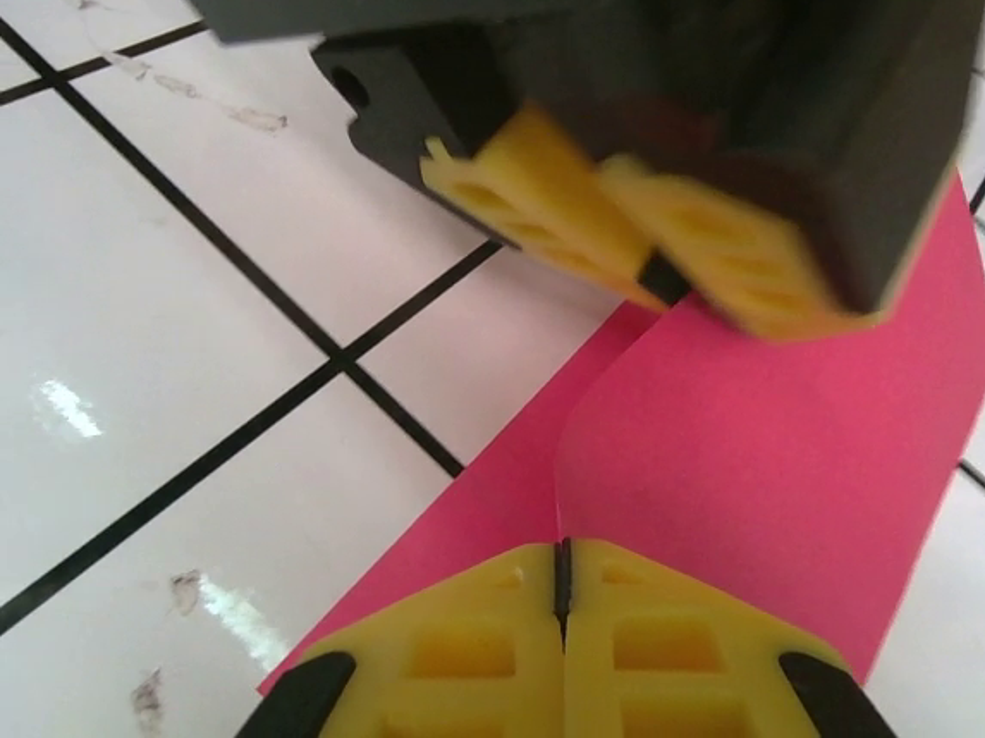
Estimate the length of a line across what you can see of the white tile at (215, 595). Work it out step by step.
Actual span ≈ 3.4 cm
Edges: (156, 518), (270, 666)
Apparent span = √((270 - 156)² + (666 - 518)²) = 187 px
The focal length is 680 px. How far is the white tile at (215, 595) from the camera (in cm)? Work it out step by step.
Distance from the camera = focal length × actual span / apparent span = 680 × 3.4 / 187 = 12.4 cm
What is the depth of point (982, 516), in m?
0.178
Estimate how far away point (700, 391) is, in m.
0.143
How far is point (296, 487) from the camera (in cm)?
13.2
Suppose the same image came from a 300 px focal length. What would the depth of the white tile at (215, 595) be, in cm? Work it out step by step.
Distance from the camera = focal length × actual span / apparent span = 300 × 3.4 / 187 = 5.5 cm
